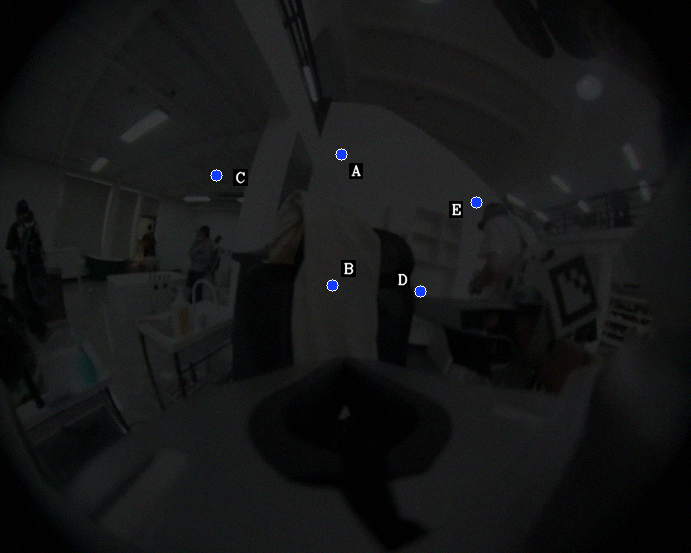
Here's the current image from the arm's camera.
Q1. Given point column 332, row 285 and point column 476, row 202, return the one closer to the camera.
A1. point column 332, row 285

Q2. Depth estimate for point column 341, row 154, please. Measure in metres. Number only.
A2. 2.07

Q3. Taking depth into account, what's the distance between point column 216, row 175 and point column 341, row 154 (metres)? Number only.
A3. 2.92

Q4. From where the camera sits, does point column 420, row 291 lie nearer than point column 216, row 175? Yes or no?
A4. Yes

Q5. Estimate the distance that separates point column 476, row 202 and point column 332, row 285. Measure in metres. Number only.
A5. 2.96

